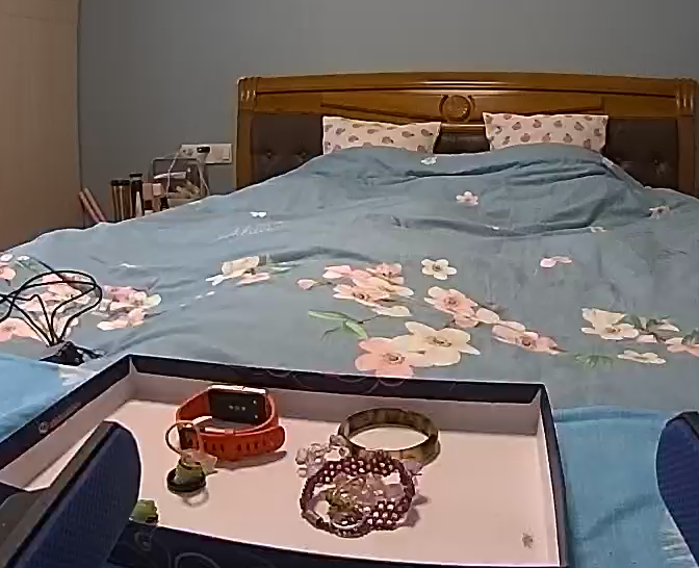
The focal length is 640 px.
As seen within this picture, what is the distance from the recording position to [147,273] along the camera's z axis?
117.6 cm

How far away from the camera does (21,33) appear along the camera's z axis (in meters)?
2.433

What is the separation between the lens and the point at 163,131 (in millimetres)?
2783

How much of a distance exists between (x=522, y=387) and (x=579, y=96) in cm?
202.1

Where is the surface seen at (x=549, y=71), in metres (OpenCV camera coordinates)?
(0.748, -0.798, 2.229)

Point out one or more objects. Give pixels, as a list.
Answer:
- orange watch (231,421)
- brass bangle (389,432)
- purple bead bracelet (358,492)

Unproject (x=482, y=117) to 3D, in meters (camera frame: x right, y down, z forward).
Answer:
(0.480, -0.606, 2.238)

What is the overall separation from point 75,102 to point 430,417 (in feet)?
9.815

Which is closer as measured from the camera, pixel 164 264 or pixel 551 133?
pixel 164 264

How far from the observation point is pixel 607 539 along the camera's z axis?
0.924ft

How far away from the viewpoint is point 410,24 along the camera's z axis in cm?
234.0

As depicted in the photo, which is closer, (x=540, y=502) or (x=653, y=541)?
(x=653, y=541)

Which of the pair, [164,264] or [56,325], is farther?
[164,264]

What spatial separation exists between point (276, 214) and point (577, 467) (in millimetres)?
1350

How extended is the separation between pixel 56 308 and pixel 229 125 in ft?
6.036

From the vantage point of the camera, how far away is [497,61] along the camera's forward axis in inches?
89.69

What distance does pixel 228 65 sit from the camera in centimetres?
260.7

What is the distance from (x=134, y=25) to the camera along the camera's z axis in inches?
106.34
